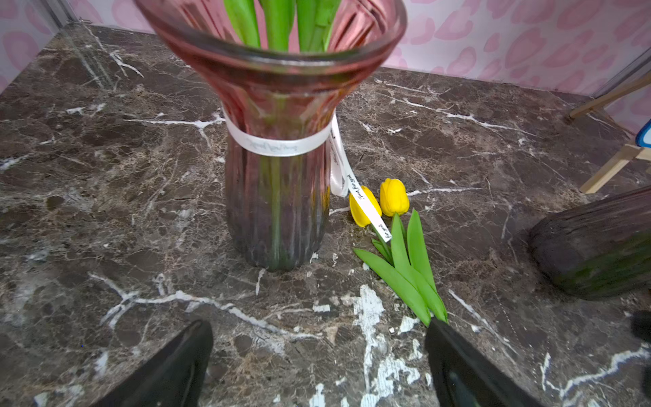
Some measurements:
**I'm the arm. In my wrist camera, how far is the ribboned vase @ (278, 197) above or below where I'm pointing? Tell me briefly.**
About 1.0 inches up.

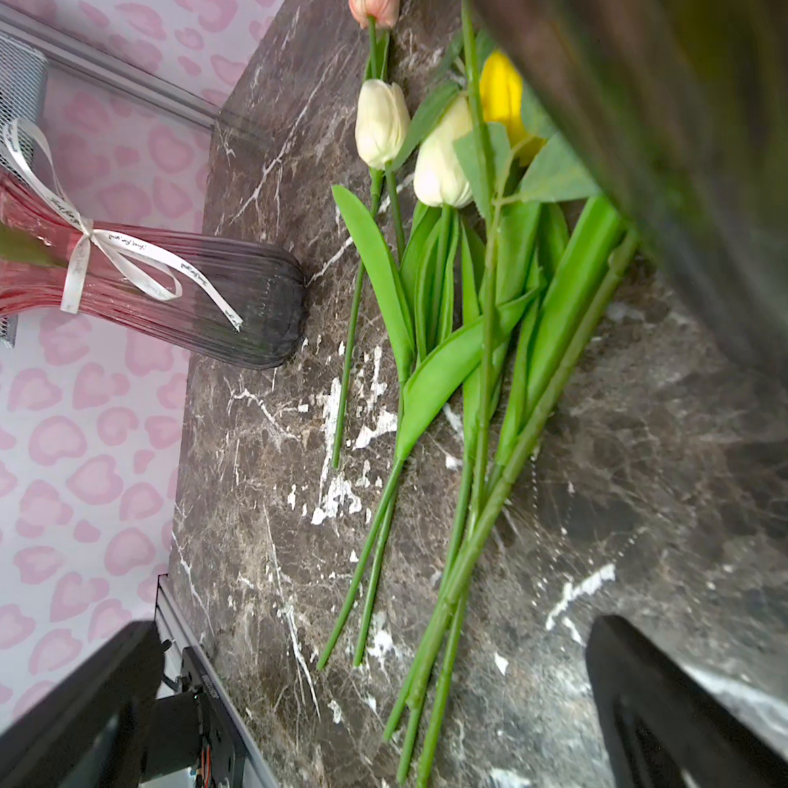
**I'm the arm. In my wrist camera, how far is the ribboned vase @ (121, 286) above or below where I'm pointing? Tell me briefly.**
About 0.5 inches up.

